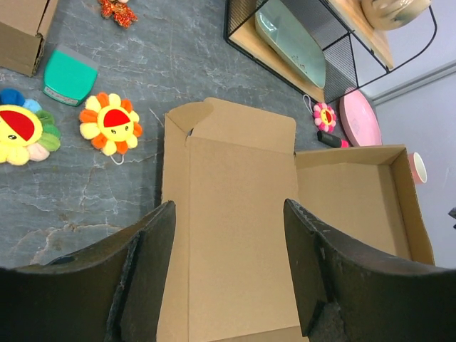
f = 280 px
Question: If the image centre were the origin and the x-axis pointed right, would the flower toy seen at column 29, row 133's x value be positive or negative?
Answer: negative

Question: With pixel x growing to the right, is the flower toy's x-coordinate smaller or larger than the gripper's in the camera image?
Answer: smaller

